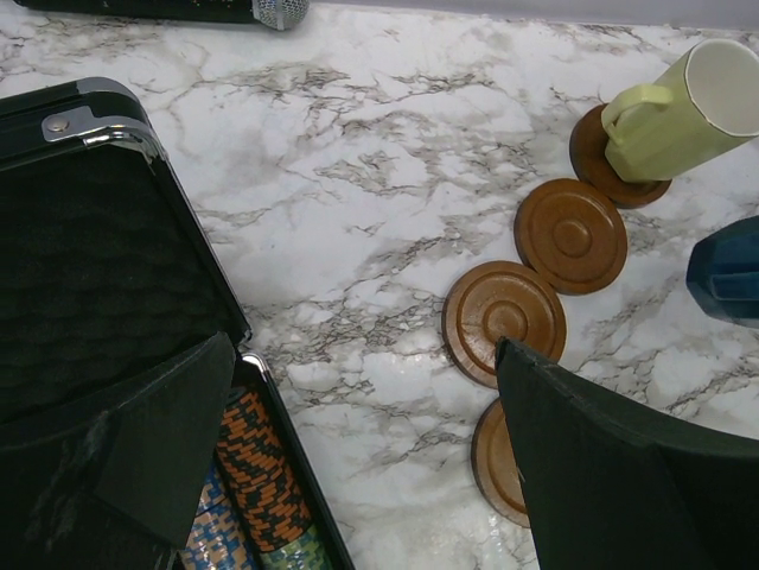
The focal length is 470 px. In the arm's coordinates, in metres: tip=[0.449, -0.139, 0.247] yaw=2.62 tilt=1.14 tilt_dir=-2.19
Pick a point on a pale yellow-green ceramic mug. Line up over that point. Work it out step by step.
Pale yellow-green ceramic mug: at (670, 125)
Spot straight below the gripper: (316, 387)
Gap right in the picture ≈ 0.262 m
Gap up in the picture ≈ 0.196 m
Picture right, in the arm's axes = (cos(yaw), sin(yaw)) = (cos(2.62), sin(2.62)) = (-0.867, 0.498)
Picture up, in the arm's axes = (-sin(yaw), cos(yaw)) = (-0.498, -0.867)
Move = gap right × picture right + gap up × picture up = 0.262 × (-0.867, 0.498) + 0.196 × (-0.498, -0.867) = (-0.325, -0.039) m
Target = tip + move = (0.449, -0.139) + (-0.325, -0.039) = (0.124, -0.178) m
Distance to move = √((-0.325)² + (-0.039)²) = 0.327 m
Lined up to begin with (within 0.02 m)? 0.327 ≥ 0.02, so no
